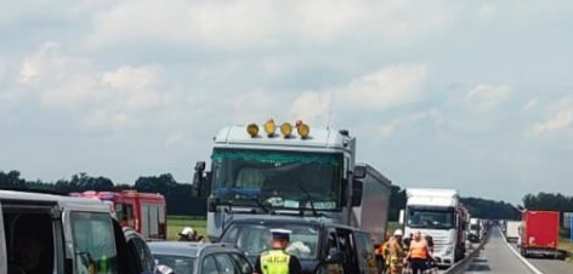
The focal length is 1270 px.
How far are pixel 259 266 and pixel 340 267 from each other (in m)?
6.32

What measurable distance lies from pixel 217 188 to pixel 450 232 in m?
31.7

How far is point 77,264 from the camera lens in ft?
29.2

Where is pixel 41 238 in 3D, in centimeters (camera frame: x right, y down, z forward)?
(-168, 70, 885)

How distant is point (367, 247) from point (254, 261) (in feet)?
15.5

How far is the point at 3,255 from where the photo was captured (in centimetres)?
748

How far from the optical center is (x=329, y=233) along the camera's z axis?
19116mm

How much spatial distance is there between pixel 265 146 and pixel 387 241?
1102cm

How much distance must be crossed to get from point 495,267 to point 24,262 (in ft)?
176

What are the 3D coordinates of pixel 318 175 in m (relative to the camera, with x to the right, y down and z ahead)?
(0.59, 0.70, 23.37)

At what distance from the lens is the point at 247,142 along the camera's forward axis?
77.0 ft

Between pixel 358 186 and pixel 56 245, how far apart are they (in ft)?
52.6

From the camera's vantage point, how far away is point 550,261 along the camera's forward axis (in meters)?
75.2

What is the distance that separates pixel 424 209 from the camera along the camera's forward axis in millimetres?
54176

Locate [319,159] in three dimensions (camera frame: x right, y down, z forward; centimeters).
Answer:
(62, 41, 2343)

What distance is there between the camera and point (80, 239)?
937 cm

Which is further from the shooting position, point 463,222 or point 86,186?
point 463,222

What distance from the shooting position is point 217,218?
23.1m

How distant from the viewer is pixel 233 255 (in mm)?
17019
